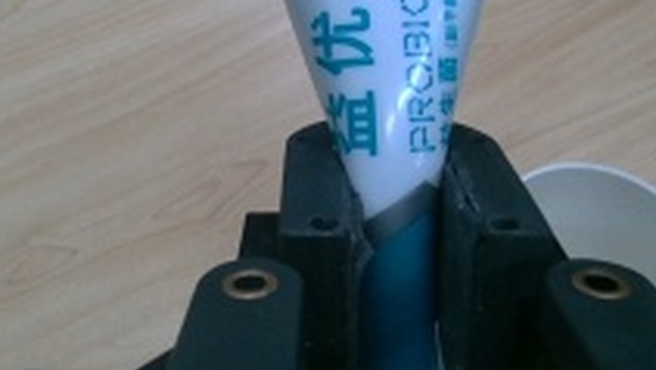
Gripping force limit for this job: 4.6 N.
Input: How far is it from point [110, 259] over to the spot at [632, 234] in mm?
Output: About 220 mm
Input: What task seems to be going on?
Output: The gripper seems to be picking up or moving a tube.
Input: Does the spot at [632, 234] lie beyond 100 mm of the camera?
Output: Yes
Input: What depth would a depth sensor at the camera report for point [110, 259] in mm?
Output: About 311 mm
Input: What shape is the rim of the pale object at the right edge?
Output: Rounded, like part of a circle.
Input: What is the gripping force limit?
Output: The gripping force limit is 4.6 N.
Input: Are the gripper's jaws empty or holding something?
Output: They are holding something between them.
